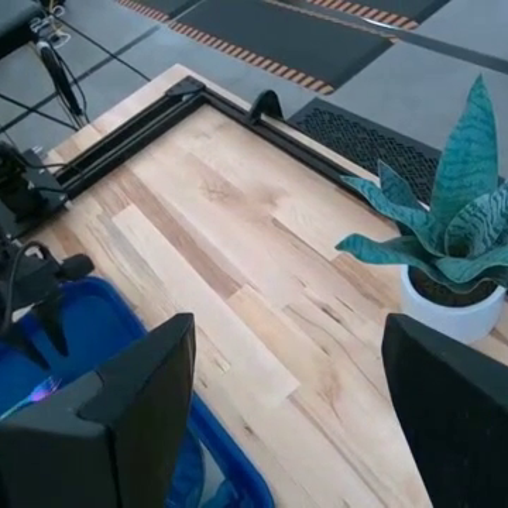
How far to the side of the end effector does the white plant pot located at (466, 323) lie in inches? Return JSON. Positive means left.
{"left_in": -7.9}
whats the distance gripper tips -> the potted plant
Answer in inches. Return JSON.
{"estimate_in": 12.5}
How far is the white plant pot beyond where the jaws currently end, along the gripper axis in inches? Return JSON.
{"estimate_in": 11.7}
